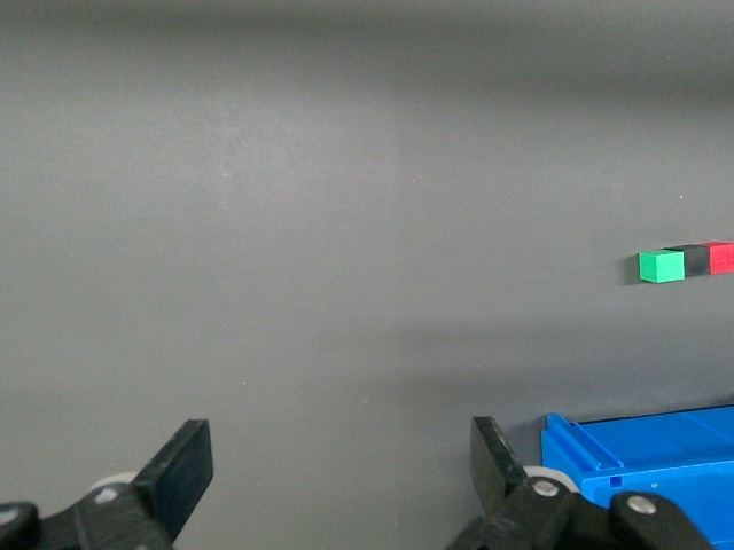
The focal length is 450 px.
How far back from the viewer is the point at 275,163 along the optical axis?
544 millimetres

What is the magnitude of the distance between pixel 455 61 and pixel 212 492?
2.091 ft

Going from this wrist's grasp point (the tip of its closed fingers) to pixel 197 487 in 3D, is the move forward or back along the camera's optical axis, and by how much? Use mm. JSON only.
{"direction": "back", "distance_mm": 24}

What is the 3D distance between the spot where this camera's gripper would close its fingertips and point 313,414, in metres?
0.441

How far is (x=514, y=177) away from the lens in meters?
0.556

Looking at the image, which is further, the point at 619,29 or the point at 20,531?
the point at 619,29

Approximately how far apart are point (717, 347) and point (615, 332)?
0.477 feet

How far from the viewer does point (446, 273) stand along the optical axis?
569 mm

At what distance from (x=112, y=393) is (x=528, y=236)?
573mm

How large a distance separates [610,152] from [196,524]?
73.1cm

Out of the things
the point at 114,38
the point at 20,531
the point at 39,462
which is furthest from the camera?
the point at 39,462

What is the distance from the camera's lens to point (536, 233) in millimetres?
566

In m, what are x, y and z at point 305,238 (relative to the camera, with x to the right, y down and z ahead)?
(-0.081, -0.051, 0.557)

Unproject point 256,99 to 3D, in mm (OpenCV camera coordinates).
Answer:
(-138, -218, 533)

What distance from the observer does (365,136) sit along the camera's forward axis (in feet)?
1.784

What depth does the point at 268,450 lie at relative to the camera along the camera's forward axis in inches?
23.19

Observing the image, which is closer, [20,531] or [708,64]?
[20,531]

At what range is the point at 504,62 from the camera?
1.766 feet

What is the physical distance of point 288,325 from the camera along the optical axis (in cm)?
57.0

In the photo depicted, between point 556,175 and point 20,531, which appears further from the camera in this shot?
point 556,175

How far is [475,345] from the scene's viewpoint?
58.2cm

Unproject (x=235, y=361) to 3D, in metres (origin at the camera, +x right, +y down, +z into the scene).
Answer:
(-0.174, 0.105, 0.573)

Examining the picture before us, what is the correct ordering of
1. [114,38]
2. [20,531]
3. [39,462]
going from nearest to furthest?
1. [20,531]
2. [114,38]
3. [39,462]

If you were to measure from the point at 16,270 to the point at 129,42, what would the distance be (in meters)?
0.311

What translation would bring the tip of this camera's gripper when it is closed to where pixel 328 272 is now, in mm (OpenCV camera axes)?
(-43, -72, 399)

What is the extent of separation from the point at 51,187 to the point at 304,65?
342 mm

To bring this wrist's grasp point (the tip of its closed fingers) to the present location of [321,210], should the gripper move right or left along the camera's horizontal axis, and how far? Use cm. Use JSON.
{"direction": "left", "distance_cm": 5.0}
